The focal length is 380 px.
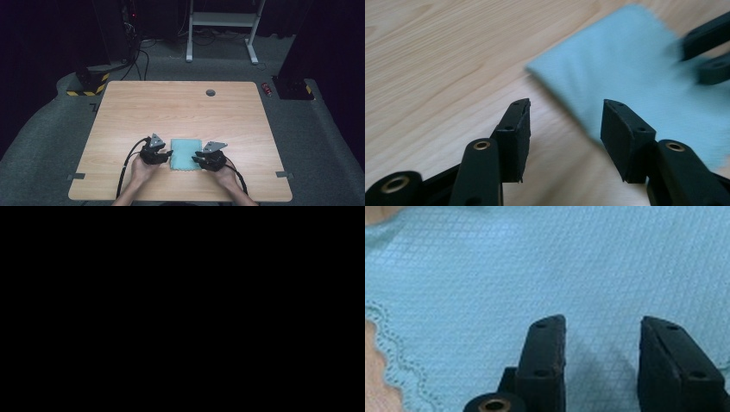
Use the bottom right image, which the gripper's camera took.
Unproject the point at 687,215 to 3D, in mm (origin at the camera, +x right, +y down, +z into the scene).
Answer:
(52, -35, 142)

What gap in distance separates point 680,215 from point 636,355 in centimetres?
6.6

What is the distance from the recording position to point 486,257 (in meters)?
0.15

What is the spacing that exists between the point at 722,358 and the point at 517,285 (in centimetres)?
7.2

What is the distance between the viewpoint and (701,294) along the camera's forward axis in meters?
0.12

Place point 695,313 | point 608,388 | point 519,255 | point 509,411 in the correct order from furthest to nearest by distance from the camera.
point 519,255, point 695,313, point 608,388, point 509,411

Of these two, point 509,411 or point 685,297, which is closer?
point 509,411

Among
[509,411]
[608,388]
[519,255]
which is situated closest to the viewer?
[509,411]

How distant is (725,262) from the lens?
0.13 metres

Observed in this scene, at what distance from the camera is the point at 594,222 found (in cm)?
14.9

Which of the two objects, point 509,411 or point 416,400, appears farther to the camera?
point 416,400

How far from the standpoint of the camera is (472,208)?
6.09 inches

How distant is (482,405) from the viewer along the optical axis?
0.07m

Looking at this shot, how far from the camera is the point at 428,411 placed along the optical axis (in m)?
0.11

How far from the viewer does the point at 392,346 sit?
128 millimetres

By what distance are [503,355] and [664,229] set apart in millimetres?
76

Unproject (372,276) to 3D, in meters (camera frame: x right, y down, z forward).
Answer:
(-0.064, -0.011, 0.144)

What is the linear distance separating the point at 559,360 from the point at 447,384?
55 millimetres

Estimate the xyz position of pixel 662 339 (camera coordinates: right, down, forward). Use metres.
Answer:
(0.025, 0.007, 0.080)

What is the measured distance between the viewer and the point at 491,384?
110 millimetres

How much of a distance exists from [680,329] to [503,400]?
4.4 cm

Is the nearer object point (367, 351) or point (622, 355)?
point (622, 355)

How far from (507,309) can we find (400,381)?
4.1cm
